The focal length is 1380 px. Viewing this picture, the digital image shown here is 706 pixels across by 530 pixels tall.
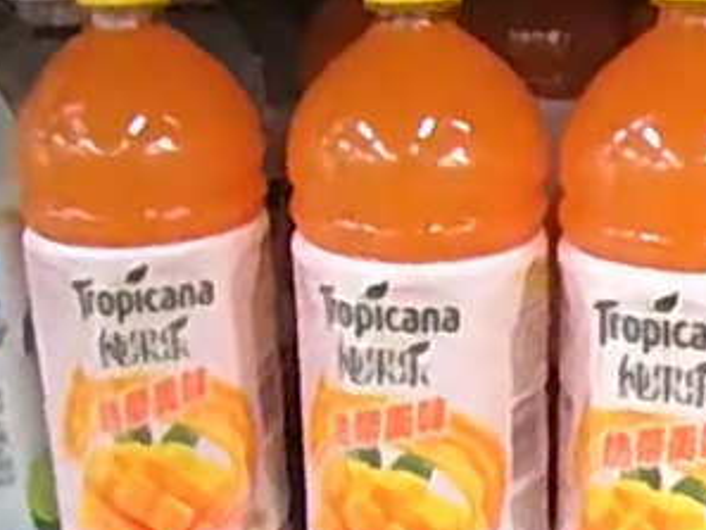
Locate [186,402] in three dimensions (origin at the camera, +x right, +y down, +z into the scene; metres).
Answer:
(-0.056, 0.046, 0.460)

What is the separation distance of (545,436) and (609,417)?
0.151 ft

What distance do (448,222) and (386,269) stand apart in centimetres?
2.7

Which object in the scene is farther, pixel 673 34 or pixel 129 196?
pixel 129 196

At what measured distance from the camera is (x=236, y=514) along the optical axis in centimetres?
47.7

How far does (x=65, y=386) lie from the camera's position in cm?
47.2

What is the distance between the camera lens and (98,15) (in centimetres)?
44.7

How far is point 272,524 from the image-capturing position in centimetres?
49.1

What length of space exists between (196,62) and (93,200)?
0.057 meters

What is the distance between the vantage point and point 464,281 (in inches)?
16.36

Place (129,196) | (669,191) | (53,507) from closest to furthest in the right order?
(669,191) → (129,196) → (53,507)

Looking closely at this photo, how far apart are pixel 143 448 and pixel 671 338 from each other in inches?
7.05

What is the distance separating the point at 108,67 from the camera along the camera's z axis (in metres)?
0.444

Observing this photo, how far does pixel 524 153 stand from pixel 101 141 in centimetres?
13.5

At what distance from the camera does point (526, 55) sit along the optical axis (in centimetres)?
65.1

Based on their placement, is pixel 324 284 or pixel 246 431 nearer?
pixel 324 284

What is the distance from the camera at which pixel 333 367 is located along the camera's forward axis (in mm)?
433

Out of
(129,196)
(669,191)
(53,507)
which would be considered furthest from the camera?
(53,507)

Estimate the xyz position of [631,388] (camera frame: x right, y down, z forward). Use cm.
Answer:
(8.2, 3.7, 40.5)

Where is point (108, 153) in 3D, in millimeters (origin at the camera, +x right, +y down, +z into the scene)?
(-78, -36, 444)

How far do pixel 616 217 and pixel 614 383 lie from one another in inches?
1.95

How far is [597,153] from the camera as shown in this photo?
407mm

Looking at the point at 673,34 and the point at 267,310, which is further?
the point at 267,310
